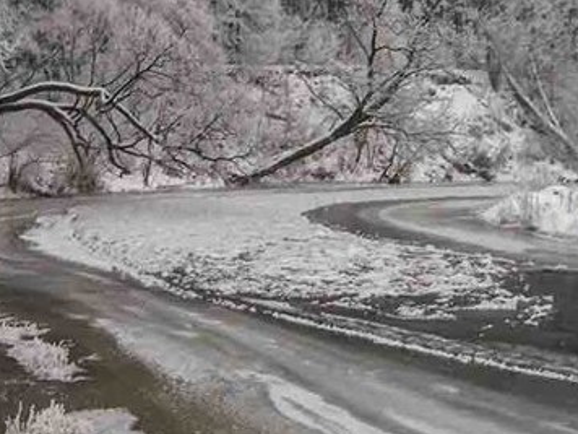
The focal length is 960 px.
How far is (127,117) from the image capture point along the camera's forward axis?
95.7 feet

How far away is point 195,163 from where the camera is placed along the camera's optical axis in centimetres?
3545

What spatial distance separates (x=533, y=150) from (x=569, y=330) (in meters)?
44.4

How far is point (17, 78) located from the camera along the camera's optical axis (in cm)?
3261

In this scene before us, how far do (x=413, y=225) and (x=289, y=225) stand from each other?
3355mm

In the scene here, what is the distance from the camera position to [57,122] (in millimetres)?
31325

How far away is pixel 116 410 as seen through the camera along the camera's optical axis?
29.6ft

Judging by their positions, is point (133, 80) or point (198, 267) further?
point (133, 80)

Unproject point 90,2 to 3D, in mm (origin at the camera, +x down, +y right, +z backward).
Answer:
(-7344, -6776, -31968)

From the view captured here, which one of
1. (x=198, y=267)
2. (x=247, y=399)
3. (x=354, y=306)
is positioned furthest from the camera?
(x=198, y=267)

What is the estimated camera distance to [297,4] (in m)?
57.3

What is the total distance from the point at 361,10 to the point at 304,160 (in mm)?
11249

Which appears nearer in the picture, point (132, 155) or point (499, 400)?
point (499, 400)

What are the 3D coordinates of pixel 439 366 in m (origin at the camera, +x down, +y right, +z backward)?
(1.63, 1.62, -11.22)

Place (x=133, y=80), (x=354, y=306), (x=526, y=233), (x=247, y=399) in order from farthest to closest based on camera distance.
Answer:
1. (x=133, y=80)
2. (x=526, y=233)
3. (x=354, y=306)
4. (x=247, y=399)

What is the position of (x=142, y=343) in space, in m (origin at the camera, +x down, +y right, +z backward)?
(1.53, -1.78, -11.65)

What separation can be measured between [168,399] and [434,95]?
29.6 m

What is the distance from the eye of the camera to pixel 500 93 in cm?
5965

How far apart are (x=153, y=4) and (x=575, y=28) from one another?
128 feet

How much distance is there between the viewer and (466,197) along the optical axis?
118 ft

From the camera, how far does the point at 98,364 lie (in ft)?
34.7

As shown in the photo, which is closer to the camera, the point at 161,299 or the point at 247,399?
the point at 247,399

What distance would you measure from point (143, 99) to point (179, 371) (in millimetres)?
22344
